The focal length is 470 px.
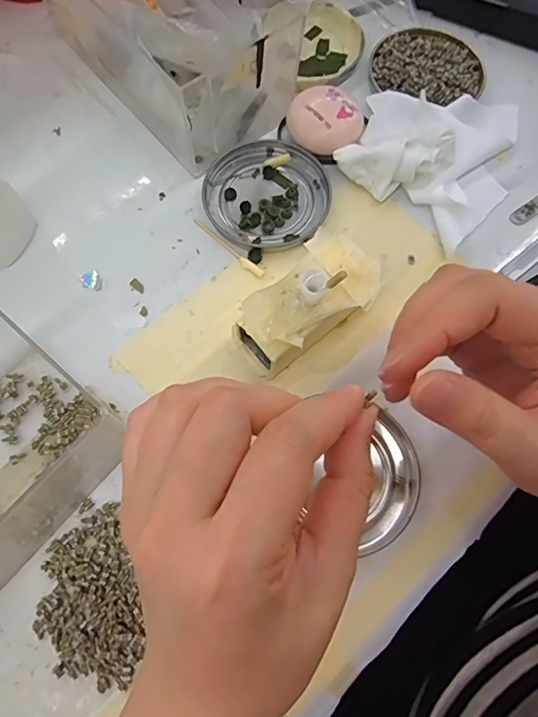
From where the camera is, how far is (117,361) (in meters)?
0.263

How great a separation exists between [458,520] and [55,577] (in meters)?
0.204

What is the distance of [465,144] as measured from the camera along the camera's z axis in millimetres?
302

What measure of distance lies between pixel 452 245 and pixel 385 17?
0.655ft

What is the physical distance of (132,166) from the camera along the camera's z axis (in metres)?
0.305

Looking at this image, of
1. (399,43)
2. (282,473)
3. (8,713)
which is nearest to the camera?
(282,473)

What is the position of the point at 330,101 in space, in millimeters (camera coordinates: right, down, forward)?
(39, -165, 297)

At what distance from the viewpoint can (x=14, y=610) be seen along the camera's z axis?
22.3 cm

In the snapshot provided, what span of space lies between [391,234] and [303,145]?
81 millimetres

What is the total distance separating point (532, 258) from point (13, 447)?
0.318 metres

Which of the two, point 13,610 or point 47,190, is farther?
point 47,190

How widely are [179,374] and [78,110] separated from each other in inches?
8.30

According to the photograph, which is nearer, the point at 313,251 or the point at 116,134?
the point at 313,251

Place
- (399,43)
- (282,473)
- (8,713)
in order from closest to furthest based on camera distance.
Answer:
(282,473) < (8,713) < (399,43)

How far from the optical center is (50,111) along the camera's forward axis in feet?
1.044

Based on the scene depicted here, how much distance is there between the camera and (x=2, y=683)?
214mm

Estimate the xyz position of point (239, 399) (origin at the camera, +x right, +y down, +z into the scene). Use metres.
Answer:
(-0.009, 0.012, 0.143)

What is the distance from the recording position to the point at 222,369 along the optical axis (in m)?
0.265

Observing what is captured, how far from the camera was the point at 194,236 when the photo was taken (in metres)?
0.289

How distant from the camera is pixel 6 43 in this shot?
0.338m

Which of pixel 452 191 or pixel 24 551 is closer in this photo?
pixel 24 551

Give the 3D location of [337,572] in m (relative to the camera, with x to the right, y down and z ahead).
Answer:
(0.022, 0.070, 0.155)

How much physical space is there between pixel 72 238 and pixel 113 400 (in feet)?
0.358
